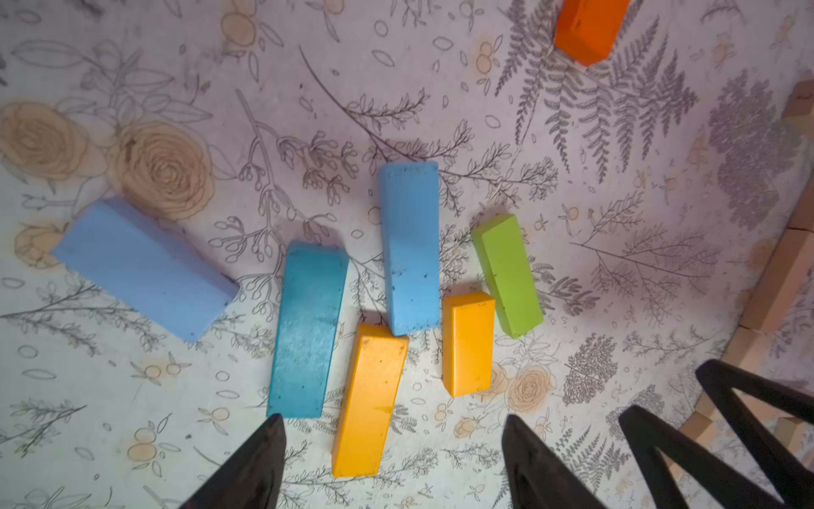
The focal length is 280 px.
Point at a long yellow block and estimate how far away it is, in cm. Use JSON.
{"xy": [380, 350], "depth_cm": 15.9}
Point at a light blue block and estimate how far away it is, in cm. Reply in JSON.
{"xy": [408, 181], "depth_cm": 13.9}
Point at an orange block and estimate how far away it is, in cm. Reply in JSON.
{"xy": [589, 23], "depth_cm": 14.4}
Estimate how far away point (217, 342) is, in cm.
14.7
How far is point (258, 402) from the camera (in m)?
0.16
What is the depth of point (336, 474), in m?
0.17
